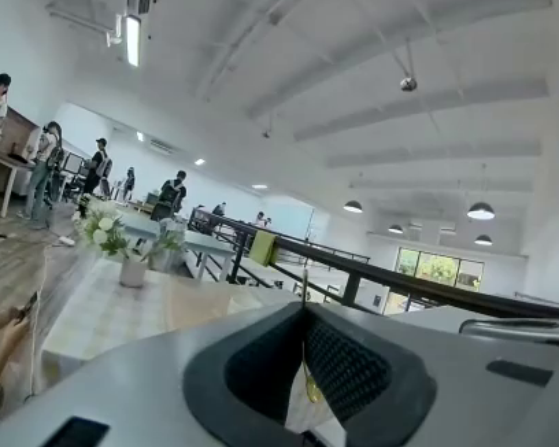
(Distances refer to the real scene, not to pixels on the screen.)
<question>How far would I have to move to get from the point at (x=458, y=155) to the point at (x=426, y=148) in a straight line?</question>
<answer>Approximately 2 ft</answer>
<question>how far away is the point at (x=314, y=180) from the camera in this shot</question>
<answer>Approximately 16 ft</answer>
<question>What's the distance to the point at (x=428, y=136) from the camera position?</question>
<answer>Approximately 9 ft</answer>
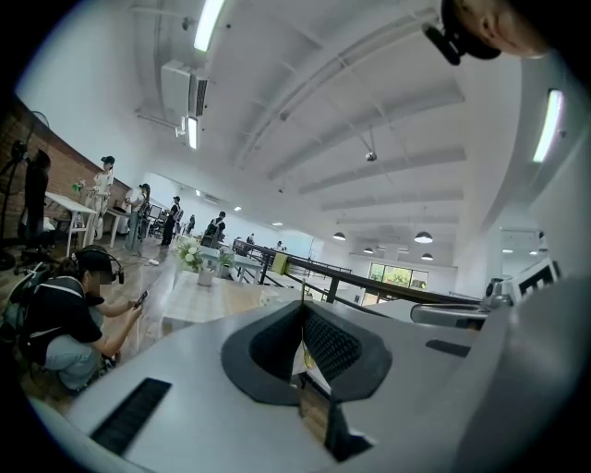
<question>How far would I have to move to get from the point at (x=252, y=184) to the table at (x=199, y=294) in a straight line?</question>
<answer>Approximately 14 ft</answer>
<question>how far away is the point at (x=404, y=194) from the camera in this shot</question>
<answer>Approximately 10 ft</answer>
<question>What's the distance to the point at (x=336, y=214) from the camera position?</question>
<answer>Approximately 17 ft</answer>
